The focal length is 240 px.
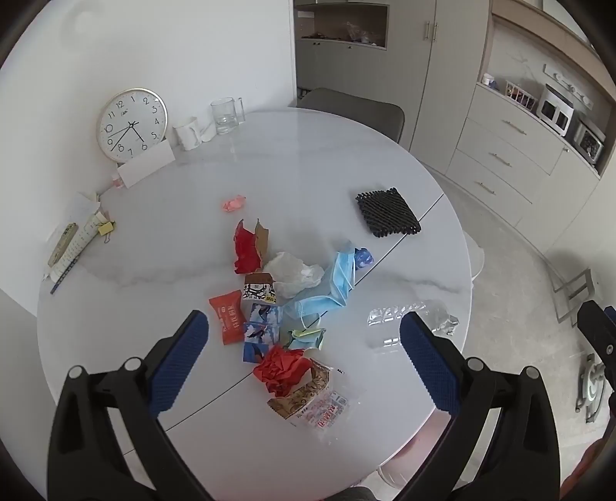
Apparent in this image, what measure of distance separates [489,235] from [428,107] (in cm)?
110.6

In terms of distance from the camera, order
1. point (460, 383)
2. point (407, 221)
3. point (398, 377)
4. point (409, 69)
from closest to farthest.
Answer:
1. point (460, 383)
2. point (398, 377)
3. point (407, 221)
4. point (409, 69)

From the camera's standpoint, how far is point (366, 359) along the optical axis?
31.7 cm

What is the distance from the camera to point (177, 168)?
2.025 feet

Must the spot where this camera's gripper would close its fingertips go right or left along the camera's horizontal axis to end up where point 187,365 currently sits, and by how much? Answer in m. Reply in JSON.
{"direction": "left", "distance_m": 0.047}

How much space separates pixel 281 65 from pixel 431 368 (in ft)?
3.603

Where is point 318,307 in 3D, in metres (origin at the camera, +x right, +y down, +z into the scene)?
(0.021, 0.080, 0.342)

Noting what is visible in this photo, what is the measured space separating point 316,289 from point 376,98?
2.079 metres

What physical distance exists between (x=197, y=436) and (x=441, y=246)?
555 millimetres

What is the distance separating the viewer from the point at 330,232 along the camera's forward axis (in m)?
0.454

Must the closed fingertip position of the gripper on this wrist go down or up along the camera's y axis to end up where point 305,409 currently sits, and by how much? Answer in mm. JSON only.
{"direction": "down", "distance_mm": 164}

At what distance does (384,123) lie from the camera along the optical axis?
2.297 ft

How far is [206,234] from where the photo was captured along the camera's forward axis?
0.459 metres

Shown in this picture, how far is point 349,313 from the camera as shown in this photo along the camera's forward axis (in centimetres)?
36.0

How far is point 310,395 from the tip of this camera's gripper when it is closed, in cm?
19.6

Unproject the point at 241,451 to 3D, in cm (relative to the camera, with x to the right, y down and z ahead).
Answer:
(-8.7, 27.8, 23.7)

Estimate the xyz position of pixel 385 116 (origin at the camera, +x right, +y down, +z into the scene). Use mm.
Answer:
(286, -472, 694)

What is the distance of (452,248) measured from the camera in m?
0.430

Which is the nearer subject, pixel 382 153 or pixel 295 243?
pixel 295 243

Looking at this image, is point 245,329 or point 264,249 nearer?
point 245,329

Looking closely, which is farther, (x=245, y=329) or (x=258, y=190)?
(x=258, y=190)

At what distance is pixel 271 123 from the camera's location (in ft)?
2.485

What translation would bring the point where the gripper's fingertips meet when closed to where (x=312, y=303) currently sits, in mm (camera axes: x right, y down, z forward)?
(13, 38, 207)

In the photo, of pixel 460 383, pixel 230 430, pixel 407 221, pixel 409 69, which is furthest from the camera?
pixel 409 69

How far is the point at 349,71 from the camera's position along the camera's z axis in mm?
1703

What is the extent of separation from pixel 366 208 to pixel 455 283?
235mm

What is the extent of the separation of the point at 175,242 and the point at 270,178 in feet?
0.889
